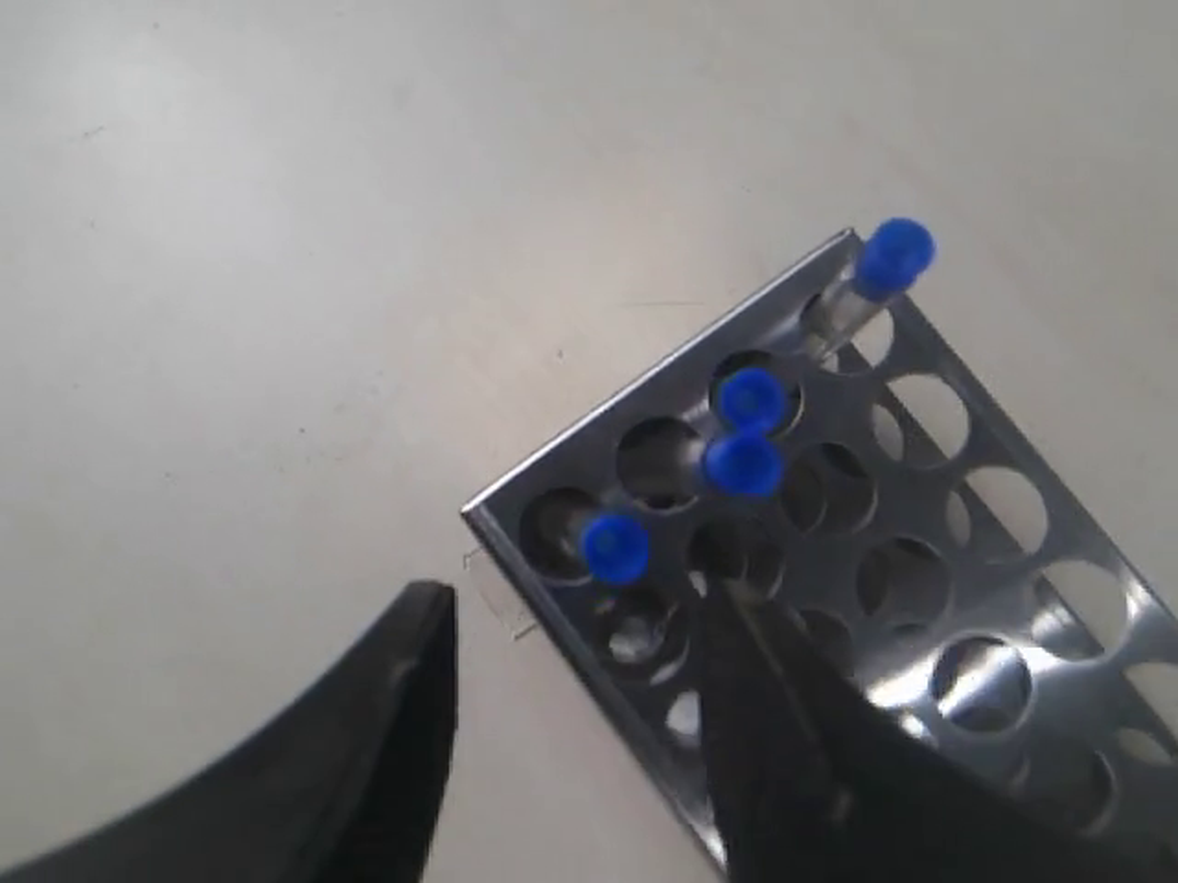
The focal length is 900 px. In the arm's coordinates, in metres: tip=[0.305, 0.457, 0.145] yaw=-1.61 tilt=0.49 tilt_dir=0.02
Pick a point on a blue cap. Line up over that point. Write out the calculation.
Blue cap: at (902, 249)
Where the gripper would land: (586, 603)
Error right in the image ≈ 0.055 m
Error up in the image ≈ 0.066 m
Image right, in the arm's axes = (cos(yaw), sin(yaw)) = (cos(-1.61), sin(-1.61)) = (-0.039, -0.999)
Image up, in the arm's axes = (-sin(yaw), cos(yaw)) = (0.999, -0.039)
Move = error right × image right + error up × image up = 0.055 × (-0.039, -0.999) + 0.066 × (0.999, -0.039) = (0.064, -0.058) m
New position = tip + move = (0.305, 0.457) + (0.064, -0.058) = (0.369, 0.399) m
Distance to move = √(0.064² + (-0.058)²) = 0.086 m
Already lined up (within 0.02 m)? 0.086 ≥ 0.02, so no
